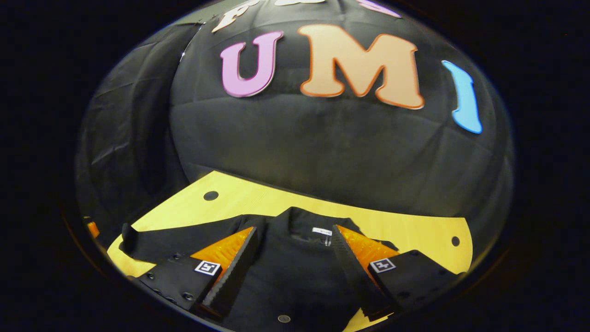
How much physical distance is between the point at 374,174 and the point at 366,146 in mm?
99

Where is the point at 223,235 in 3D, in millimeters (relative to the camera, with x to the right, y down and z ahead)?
(-150, 139, 292)

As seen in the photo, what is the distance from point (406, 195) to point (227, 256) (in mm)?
505

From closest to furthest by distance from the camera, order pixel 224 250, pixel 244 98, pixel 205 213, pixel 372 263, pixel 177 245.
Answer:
pixel 372 263, pixel 224 250, pixel 177 245, pixel 205 213, pixel 244 98

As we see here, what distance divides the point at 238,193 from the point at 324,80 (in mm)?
459

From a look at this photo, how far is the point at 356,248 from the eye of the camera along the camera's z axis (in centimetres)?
10.1

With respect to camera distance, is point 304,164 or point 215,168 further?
point 215,168

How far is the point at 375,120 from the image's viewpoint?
1.104ft

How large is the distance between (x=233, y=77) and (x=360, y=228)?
0.68m

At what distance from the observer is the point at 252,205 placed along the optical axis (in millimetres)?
413

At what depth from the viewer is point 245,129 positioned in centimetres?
50.3

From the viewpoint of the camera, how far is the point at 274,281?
0.621 feet

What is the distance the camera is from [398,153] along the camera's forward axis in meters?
0.35

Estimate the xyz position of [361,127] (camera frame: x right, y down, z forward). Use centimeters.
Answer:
(19.1, -16.6, 36.2)

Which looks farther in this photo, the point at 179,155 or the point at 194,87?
the point at 179,155

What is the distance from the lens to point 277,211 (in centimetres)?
39.8

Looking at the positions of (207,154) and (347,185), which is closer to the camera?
(347,185)

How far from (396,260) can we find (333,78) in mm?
453

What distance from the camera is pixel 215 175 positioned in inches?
21.74

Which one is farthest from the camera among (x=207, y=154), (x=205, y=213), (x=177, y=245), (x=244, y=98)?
(x=207, y=154)

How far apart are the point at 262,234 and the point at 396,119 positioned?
0.47 metres

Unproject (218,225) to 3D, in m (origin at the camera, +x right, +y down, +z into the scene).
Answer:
(-0.173, 0.121, 0.319)

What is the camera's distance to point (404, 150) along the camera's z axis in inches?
13.19
